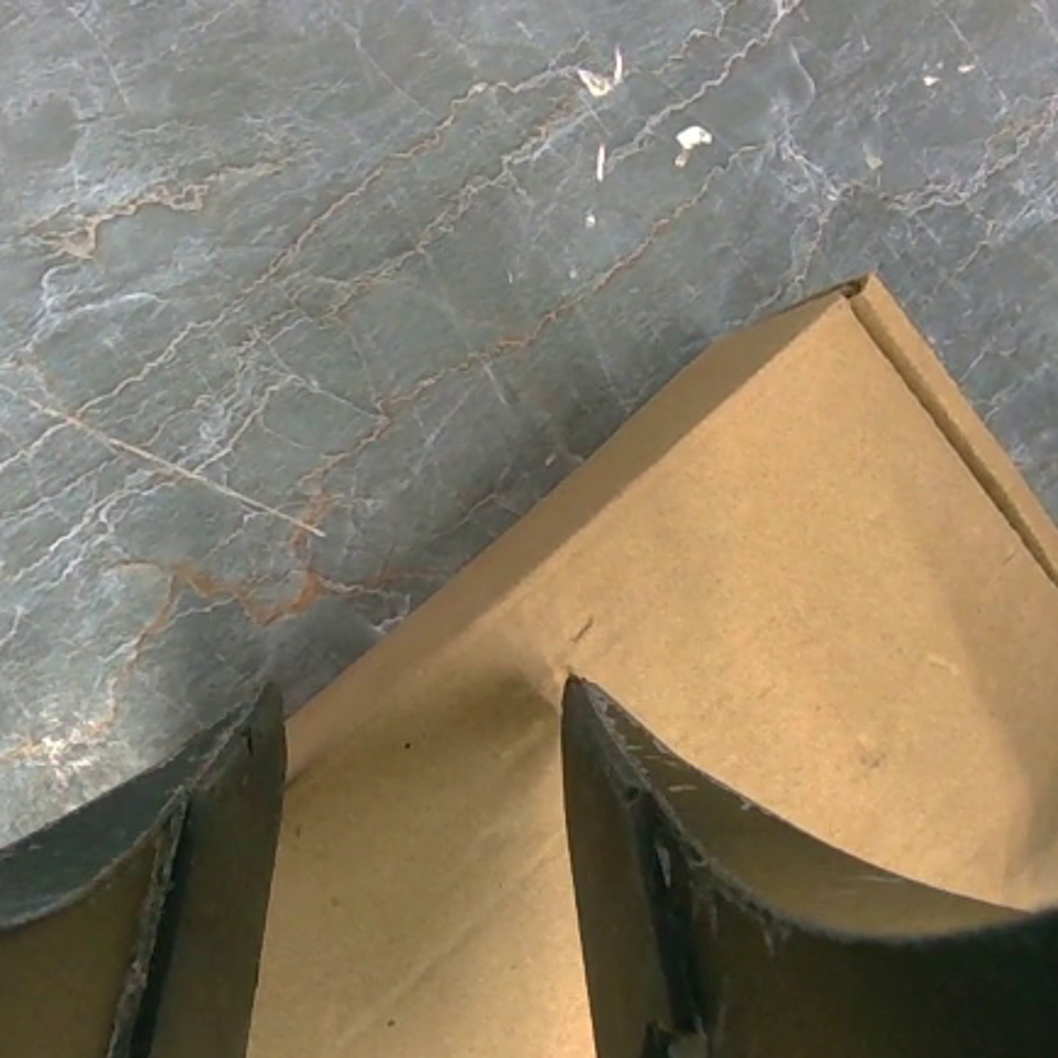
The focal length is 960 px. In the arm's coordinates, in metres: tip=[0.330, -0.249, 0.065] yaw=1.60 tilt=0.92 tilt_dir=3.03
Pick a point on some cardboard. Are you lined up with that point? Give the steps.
Cardboard: at (800, 566)
Going straight down, the gripper lands at: (418, 712)
Offset right in the picture ≈ 0.066 m
Offset up in the picture ≈ 0.023 m
Picture right, in the arm's axes = (cos(yaw), sin(yaw)) = (cos(1.60), sin(1.60)) = (-0.029, 1.000)
Picture up, in the arm's axes = (-sin(yaw), cos(yaw)) = (-1.000, -0.029)
Move = offset right * picture right + offset up * picture up = 0.066 * (-0.029, 1.000) + 0.023 * (-1.000, -0.029) = (-0.025, 0.065) m
Target = tip + move = (0.330, -0.249) + (-0.025, 0.065) = (0.305, -0.184) m
Distance to move = sqrt((-0.025)^2 + 0.065^2) = 0.070 m
Lined up (within 0.02 m)? 0.070 >= 0.02, so no
